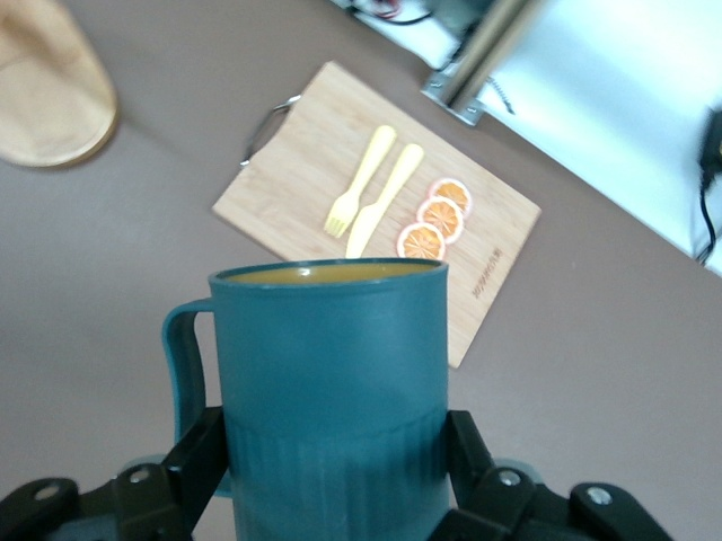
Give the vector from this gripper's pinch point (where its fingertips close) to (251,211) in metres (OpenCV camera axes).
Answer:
(-0.116, -0.133, 0.320)

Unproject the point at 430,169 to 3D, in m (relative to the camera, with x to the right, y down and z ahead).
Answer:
(0.081, -0.130, 0.539)

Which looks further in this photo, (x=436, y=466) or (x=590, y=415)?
(x=590, y=415)

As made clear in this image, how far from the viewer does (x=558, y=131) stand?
624 mm

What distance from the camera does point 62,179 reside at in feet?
1.520

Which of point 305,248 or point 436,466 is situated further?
point 305,248

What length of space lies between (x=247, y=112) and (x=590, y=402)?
553 mm

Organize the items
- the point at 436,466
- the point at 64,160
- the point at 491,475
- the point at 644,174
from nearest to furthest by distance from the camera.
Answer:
the point at 491,475 → the point at 436,466 → the point at 64,160 → the point at 644,174

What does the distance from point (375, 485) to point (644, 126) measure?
0.746m

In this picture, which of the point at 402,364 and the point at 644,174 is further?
the point at 644,174

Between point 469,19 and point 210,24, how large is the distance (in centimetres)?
34.1

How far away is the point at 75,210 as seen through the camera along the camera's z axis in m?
0.460

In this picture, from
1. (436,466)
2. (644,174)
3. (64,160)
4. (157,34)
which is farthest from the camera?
(644,174)

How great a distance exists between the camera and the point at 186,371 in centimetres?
17.2

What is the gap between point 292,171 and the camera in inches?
19.82

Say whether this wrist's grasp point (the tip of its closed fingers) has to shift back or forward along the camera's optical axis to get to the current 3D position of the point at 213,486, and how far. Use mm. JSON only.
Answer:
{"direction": "back", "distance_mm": 24}

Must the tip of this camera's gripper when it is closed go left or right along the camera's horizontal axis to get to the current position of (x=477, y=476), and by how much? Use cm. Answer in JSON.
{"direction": "right", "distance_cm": 4.0}

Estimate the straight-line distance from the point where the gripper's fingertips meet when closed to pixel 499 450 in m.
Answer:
0.406

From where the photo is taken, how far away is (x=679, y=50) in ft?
2.321

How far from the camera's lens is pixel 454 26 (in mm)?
607

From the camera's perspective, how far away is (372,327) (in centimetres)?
11.2

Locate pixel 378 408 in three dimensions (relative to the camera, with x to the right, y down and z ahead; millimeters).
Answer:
(4, 35, 116)

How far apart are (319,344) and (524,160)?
1.836 feet

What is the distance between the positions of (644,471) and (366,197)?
48.4cm

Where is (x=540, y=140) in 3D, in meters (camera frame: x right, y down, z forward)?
(0.248, -0.190, 0.612)

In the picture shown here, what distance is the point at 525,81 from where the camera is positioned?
2.061 ft

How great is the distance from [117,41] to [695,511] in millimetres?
904
